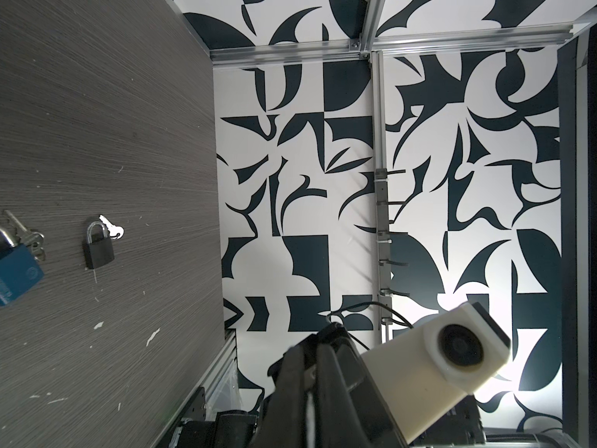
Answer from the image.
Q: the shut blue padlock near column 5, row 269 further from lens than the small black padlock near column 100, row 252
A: no
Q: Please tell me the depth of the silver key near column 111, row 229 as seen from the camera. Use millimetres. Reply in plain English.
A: Along the camera's viewing axis, the silver key near column 111, row 229 is 347 mm out.
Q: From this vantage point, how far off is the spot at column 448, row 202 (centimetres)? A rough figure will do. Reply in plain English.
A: The distance from the camera to the spot at column 448, row 202 is 70 cm.
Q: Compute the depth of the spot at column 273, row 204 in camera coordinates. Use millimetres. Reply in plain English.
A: From where the picture was taken, the spot at column 273, row 204 is about 753 mm away.
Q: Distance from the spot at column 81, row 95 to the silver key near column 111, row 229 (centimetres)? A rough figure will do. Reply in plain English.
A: The estimated distance from the spot at column 81, row 95 to the silver key near column 111, row 229 is 15 cm.
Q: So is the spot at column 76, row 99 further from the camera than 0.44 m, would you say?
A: no
